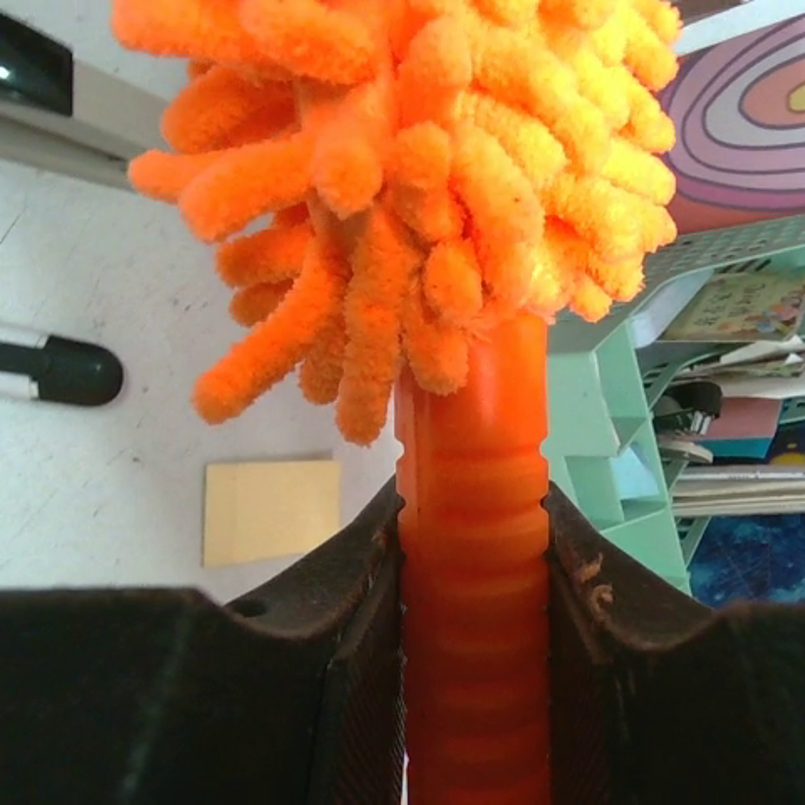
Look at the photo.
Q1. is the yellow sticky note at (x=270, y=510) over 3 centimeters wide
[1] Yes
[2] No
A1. 1

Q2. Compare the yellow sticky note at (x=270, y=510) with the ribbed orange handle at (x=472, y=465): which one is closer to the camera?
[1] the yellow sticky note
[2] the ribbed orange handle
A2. 2

